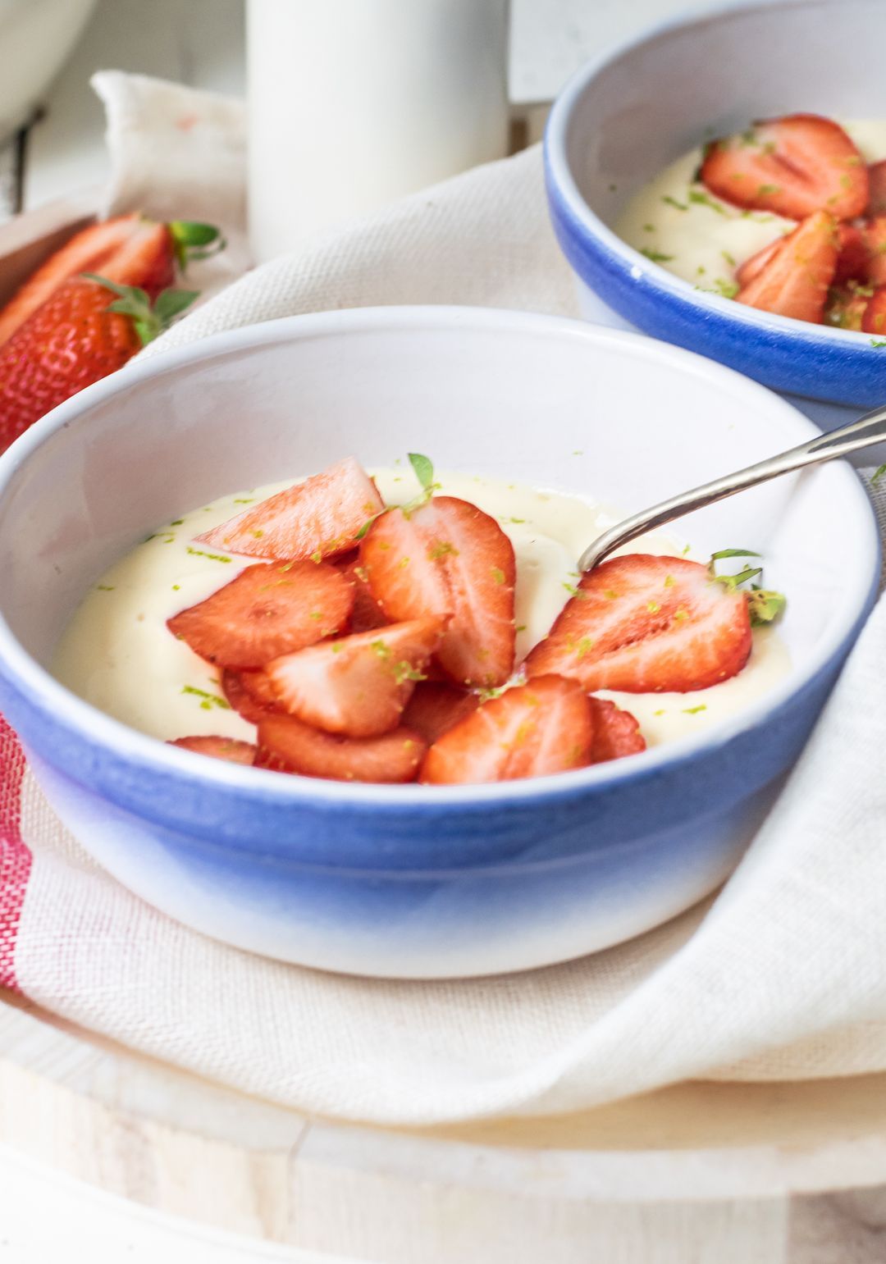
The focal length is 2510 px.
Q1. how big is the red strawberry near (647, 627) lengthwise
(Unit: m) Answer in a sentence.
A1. The longest side of the red strawberry near (647, 627) is approximately 0.036 m.

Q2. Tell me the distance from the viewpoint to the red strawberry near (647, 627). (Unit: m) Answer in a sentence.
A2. The range from the camera to the red strawberry near (647, 627) is 0.410 m.

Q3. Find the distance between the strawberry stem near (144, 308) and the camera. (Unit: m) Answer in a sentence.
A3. Relative to the camera, the strawberry stem near (144, 308) sits at a depth of 0.530 m.

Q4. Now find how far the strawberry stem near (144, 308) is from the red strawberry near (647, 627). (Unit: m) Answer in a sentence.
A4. The segment joining the red strawberry near (647, 627) and the strawberry stem near (144, 308) has a length of 0.168 m.

